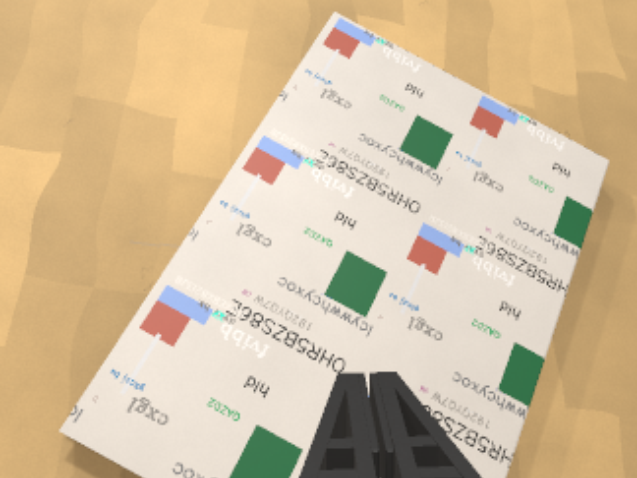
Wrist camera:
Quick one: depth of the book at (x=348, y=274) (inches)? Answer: approximately 8.4 in
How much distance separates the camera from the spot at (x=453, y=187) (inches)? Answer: approximately 9.3 in
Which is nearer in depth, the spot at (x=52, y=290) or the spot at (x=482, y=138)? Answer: the spot at (x=52, y=290)
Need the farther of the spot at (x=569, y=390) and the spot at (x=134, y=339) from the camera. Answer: the spot at (x=569, y=390)
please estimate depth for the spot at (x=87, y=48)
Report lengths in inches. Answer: approximately 9.5 in
